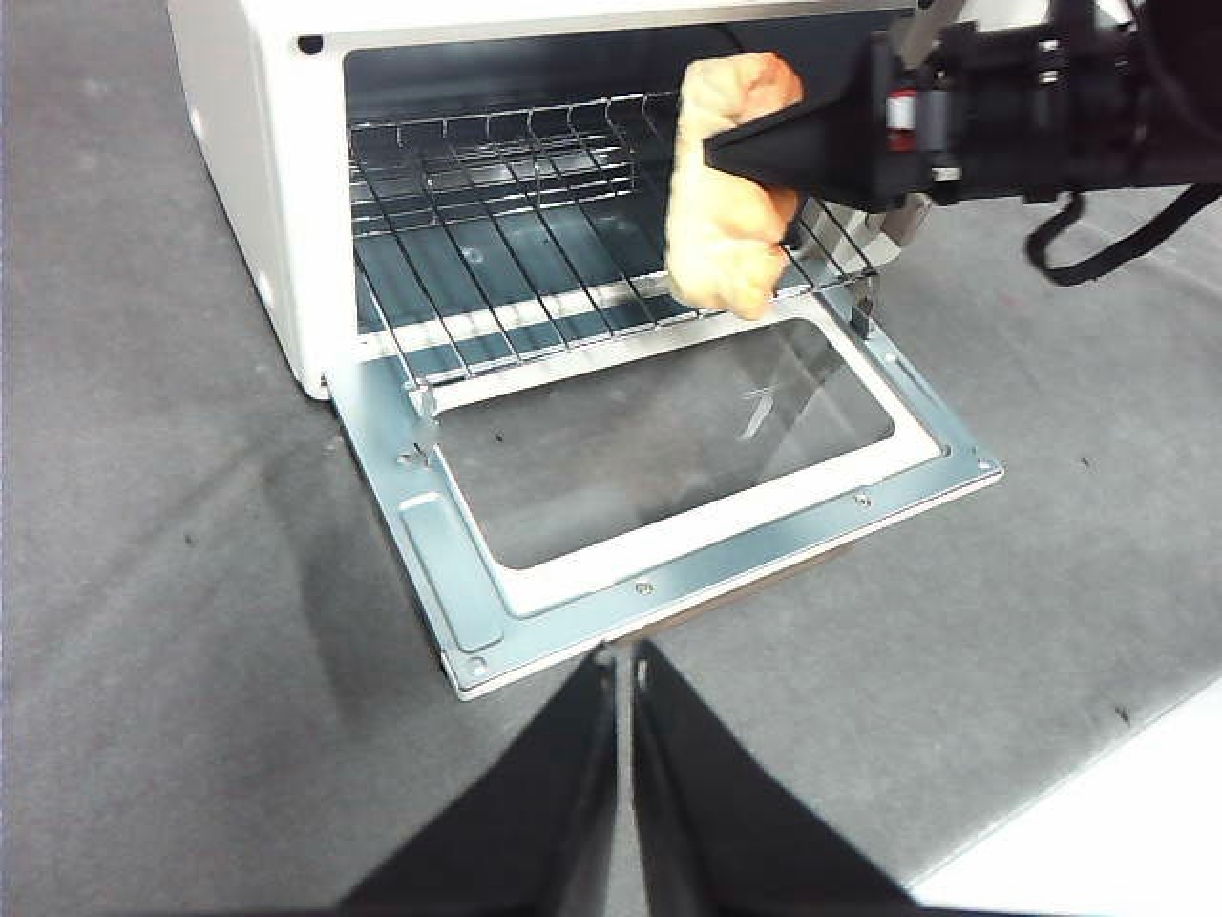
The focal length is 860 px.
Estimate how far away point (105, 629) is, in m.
0.33
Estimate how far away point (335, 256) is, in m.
0.33
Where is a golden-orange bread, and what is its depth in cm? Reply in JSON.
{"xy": [728, 220], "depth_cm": 36.9}
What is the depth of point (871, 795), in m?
0.37
